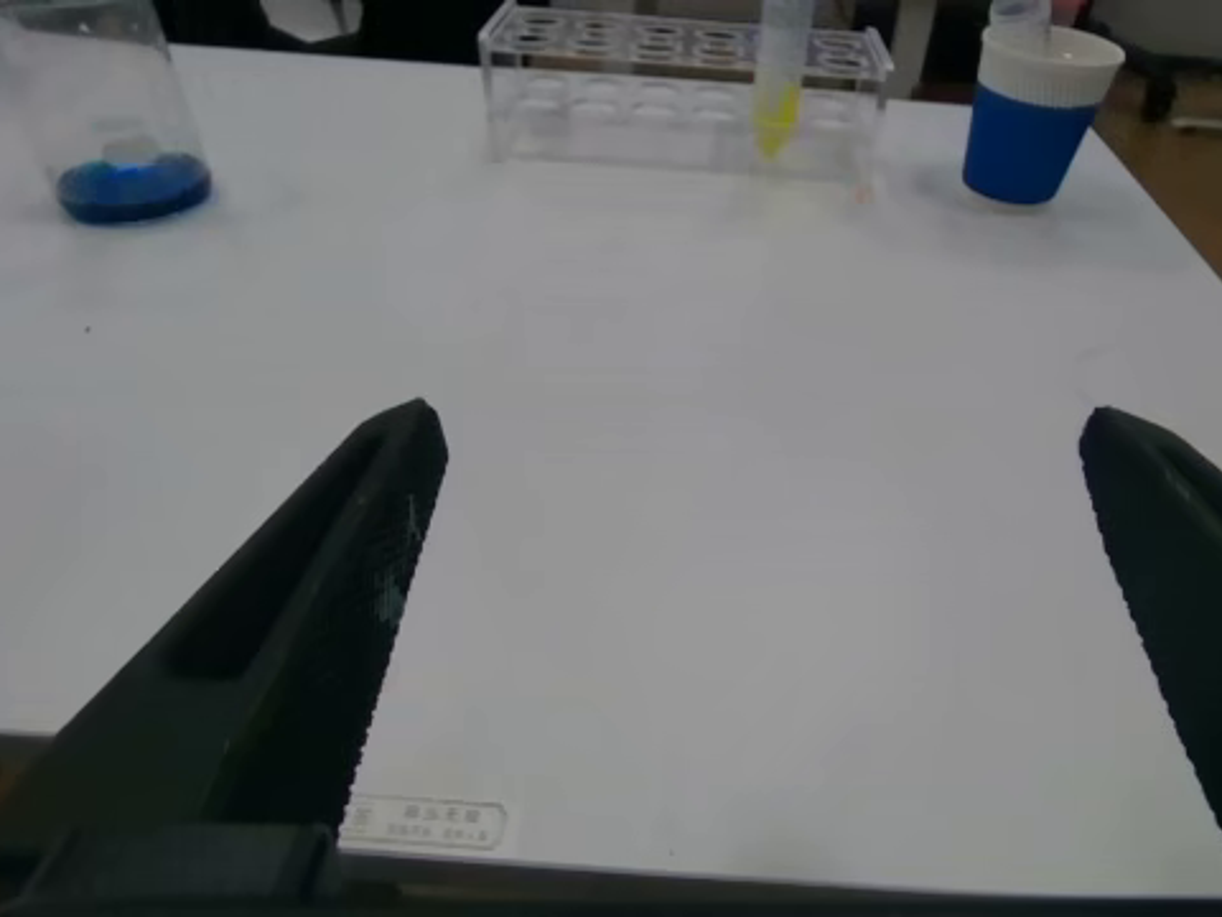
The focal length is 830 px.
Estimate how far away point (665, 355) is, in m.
0.374
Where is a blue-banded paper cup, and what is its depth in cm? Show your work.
Pixel: (1045, 85)
Edges: (973, 106), (1091, 123)
Size in pixels = √((1091 − 973)² + (123 − 106)²) = 119 px
Physical size ≈ 6.6 cm
Distance = focal length × physical size ÷ size in pixels = 830 × 6.6 ÷ 119 = 46.0 cm
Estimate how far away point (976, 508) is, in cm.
31.6
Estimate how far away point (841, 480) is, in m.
0.322
